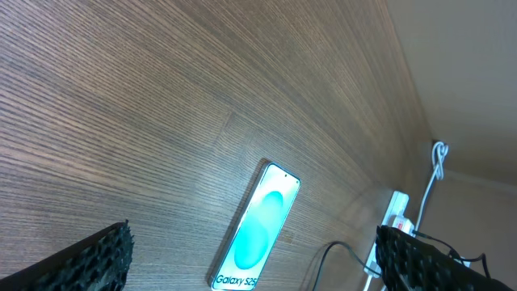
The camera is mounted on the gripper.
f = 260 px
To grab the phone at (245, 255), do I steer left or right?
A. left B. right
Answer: A
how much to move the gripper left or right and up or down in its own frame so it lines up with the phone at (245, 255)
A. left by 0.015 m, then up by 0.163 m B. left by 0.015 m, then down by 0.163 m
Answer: B
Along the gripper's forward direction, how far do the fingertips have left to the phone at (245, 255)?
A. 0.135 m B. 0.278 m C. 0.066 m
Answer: A
